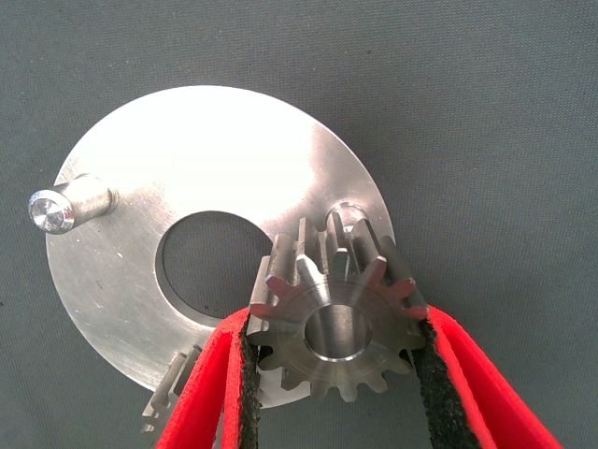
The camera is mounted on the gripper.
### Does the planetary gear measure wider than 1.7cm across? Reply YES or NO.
YES

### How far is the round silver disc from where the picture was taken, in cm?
approximately 12.6cm

